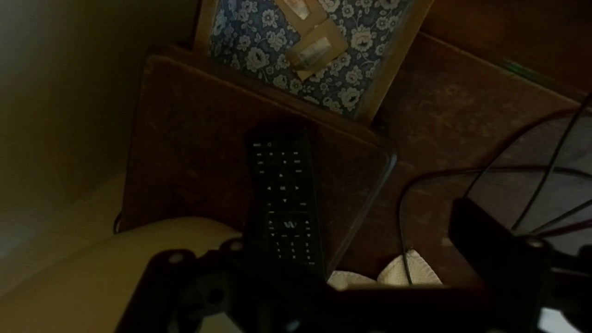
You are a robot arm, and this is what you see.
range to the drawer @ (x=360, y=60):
33.2 cm
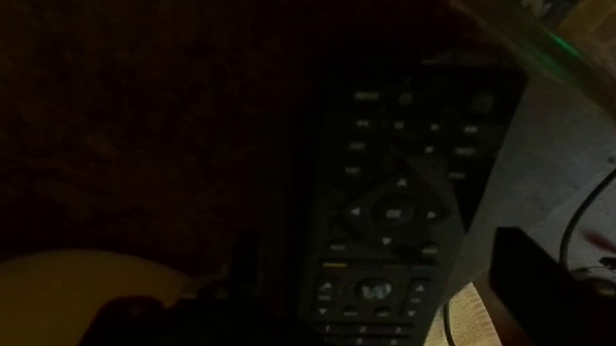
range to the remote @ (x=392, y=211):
15.6 cm
